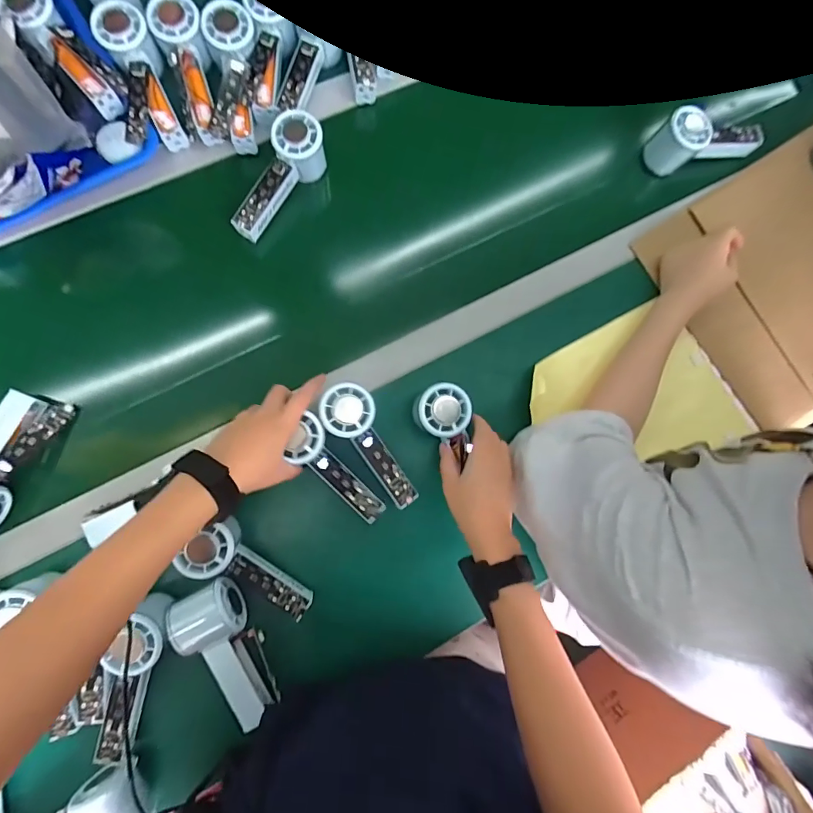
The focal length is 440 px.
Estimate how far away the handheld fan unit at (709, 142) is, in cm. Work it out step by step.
Edges: (641, 157), (761, 128)
True span ≈ 16.2 cm
Apparent span = √((761 - 641)² + (157 - 128)²) = 123 px
Depth = focal length · true span / apparent span = 440 · 16.2 / 123 = 58.0 cm
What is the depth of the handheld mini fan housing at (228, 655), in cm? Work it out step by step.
Edges: (180, 599), (256, 728)
True span ≈ 15.7 cm
Apparent span = √((256 - 180)² + (728 - 599)²) = 150 px
Depth = focal length · true span / apparent span = 440 · 15.7 / 150 = 46.1 cm
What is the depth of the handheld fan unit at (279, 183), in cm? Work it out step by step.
Edges: (311, 114), (254, 244)
True span ≈ 16.8 cm
Apparent span = √((311 - 254)² + (244 - 114)²) = 142 px
Depth = focal length · true span / apparent span = 440 · 16.8 / 142 = 52.1 cm
